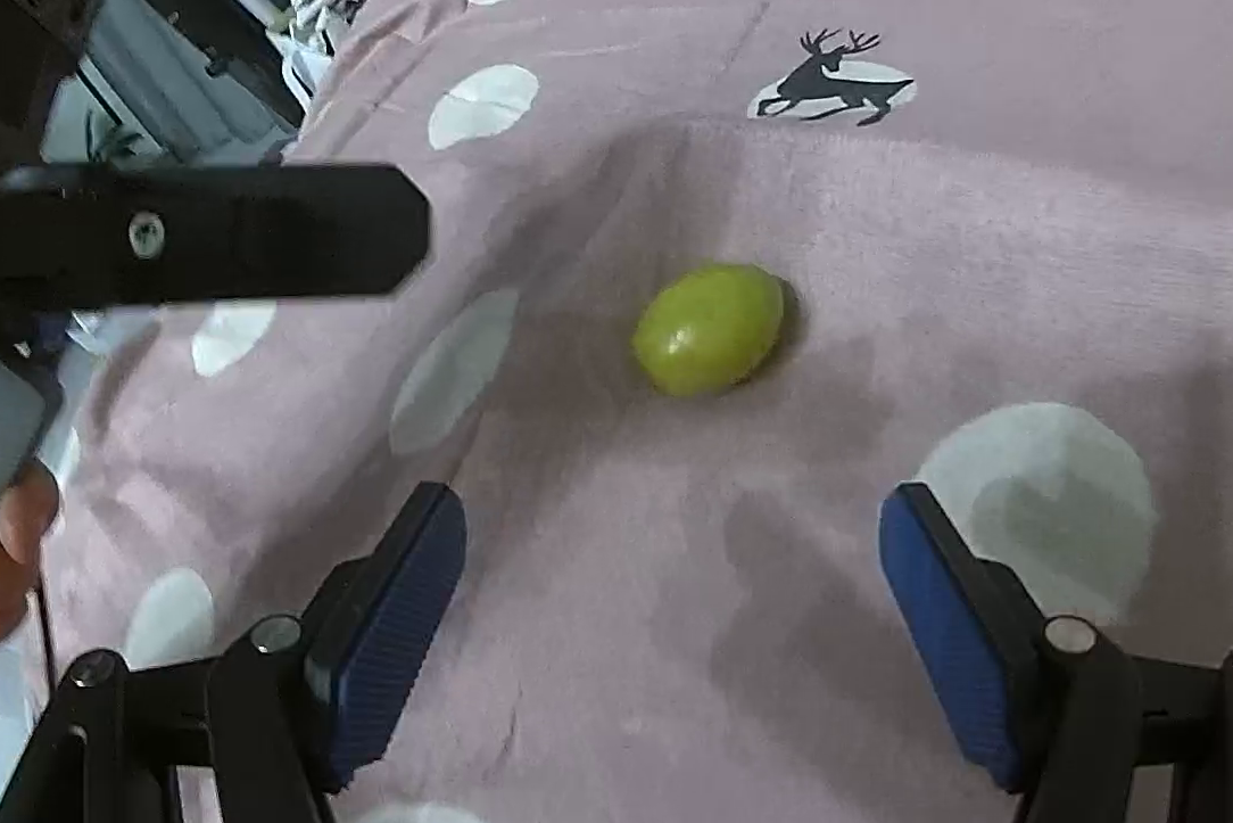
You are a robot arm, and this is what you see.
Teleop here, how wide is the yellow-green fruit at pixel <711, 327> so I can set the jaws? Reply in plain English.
roughly 46 mm
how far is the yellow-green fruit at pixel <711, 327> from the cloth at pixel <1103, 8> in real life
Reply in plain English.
I get 246 mm.
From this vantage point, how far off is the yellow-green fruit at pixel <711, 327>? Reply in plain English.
I'd estimate 196 mm.
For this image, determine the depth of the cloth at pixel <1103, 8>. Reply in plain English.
It's roughly 259 mm from the lens.
